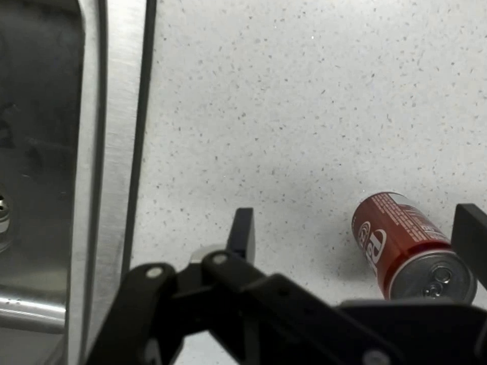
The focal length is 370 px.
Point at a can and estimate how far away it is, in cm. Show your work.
Location: (419, 269)
Endpoints: (377, 279), (442, 233)
Span in pixels = √((442 - 377)² + (279 - 233)²) = 80 px
Real span ≈ 5.0 cm
Depth = focal length × real span / span in pixels = 370 × 5.0 / 80 = 23.1 cm
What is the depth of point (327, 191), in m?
0.316
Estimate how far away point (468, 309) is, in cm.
9.6
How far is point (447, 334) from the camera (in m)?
0.087
